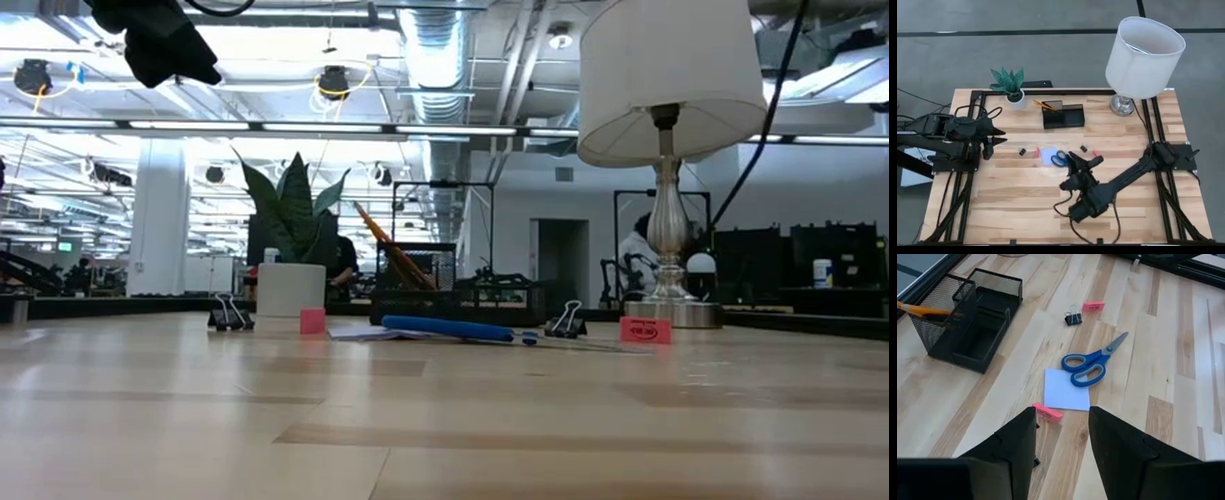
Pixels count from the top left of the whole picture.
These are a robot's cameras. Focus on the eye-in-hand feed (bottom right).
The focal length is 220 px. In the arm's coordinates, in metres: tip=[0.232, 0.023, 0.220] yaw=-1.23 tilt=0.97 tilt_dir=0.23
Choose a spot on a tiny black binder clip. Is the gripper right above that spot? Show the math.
Tiny black binder clip: at (1073, 318)
Spot straight below the gripper: (1025, 491)
Error right in the image: about 0.085 m
Error up in the image: about 0.325 m
Image right, in the arm's axes = (cos(yaw), sin(yaw)) = (cos(-1.23), sin(-1.23)) = (0.334, -0.942)
Image up, in the arm's axes = (-sin(yaw), cos(yaw)) = (0.942, 0.334)
Move = error right * image right + error up * image up = 0.085 * (0.334, -0.942) + 0.325 * (0.942, 0.334) = (0.335, 0.028) m
New position = tip + move = (0.232, 0.023) + (0.335, 0.028) = (0.567, 0.051) m
Distance to move = sqrt(0.335^2 + 0.028^2) = 0.336 m
Lined up (within 0.02 m)? 0.336 >= 0.02, so no
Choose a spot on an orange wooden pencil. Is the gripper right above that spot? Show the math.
Orange wooden pencil: at (916, 309)
Spot straight below the gripper: (1025, 491)
Error right in the image: about -0.170 m
Error up in the image: about 0.208 m
Image right, in the arm's axes = (cos(yaw), sin(yaw)) = (cos(-1.23), sin(-1.23)) = (0.334, -0.942)
Image up, in the arm's axes = (-sin(yaw), cos(yaw)) = (0.942, 0.334)
Move = error right * image right + error up * image up = -0.170 * (0.334, -0.942) + 0.208 * (0.942, 0.334) = (0.139, 0.230) m
New position = tip + move = (0.232, 0.023) + (0.139, 0.230) = (0.371, 0.253) m
Distance to move = sqrt(0.139^2 + 0.230^2) = 0.269 m
Lined up (within 0.02 m)? 0.269 >= 0.02, so no
